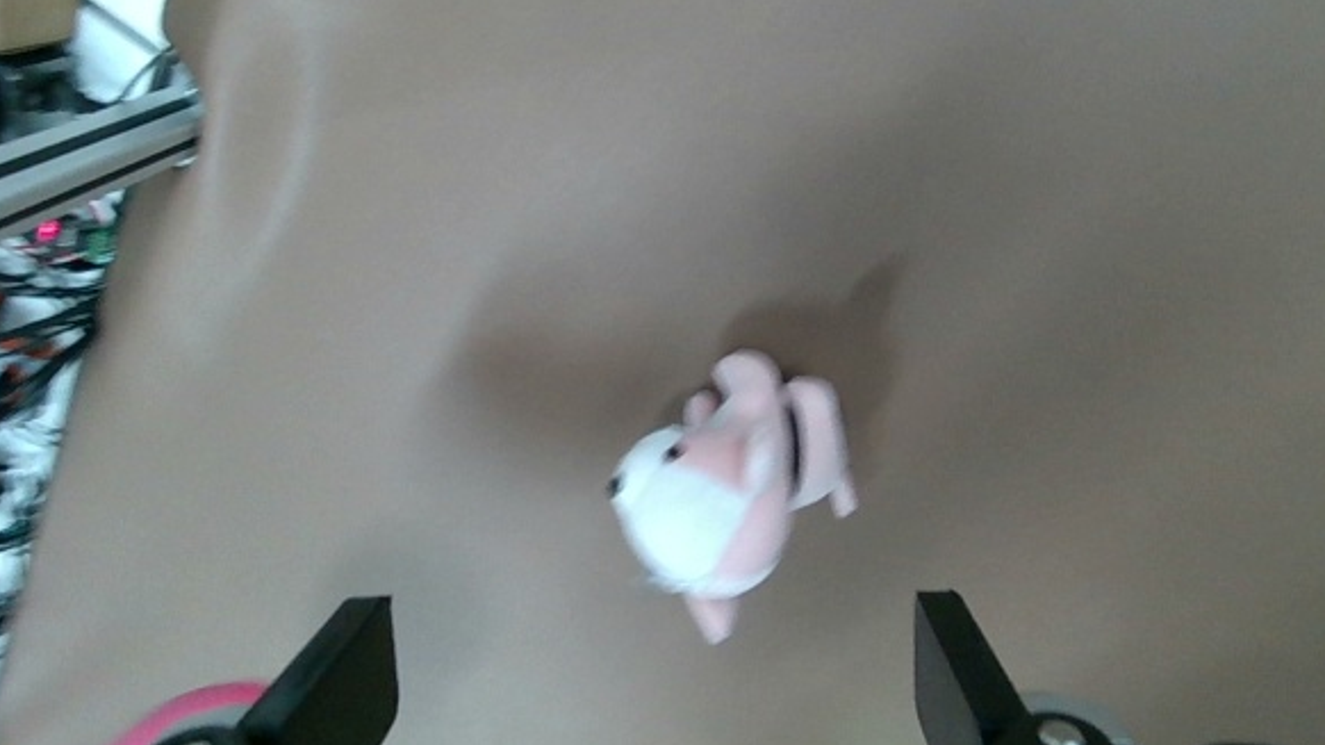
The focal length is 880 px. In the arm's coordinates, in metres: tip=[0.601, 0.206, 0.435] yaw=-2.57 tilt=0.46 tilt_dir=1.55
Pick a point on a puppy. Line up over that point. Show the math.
Puppy: at (722, 500)
Where the gripper would land: (875, 55)
Gap right in the image ≈ -0.061 m
Gap up in the image ≈ -0.237 m
Image right, in the arm's axes = (cos(yaw), sin(yaw)) = (cos(-2.57), sin(-2.57)) = (-0.841, -0.541)
Image up, in the arm's axes = (-sin(yaw), cos(yaw)) = (0.541, -0.841)
Move = gap right × image right + gap up × image up = -0.061 × (-0.841, -0.541) + (-0.237) × (0.541, -0.841) = (-0.077, 0.232) m
Target = tip + move = (0.601, 0.206) + (-0.077, 0.232) = (0.524, 0.438) m
Distance to move = √((-0.077)² + 0.232²) = 0.244 m
Lined up before the move (within 0.02 m)? 0.244 ≥ 0.02, so no
